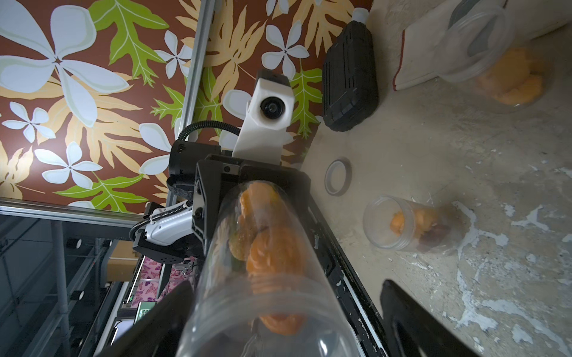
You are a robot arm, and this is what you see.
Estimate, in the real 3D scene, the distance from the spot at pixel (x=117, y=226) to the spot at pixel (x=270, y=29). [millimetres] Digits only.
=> 785
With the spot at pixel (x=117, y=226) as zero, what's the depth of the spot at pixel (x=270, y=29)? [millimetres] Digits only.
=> -138
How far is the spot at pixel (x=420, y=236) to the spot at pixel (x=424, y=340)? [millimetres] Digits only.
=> 233
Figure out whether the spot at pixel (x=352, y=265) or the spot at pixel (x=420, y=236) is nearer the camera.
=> spot at pixel (x=420, y=236)
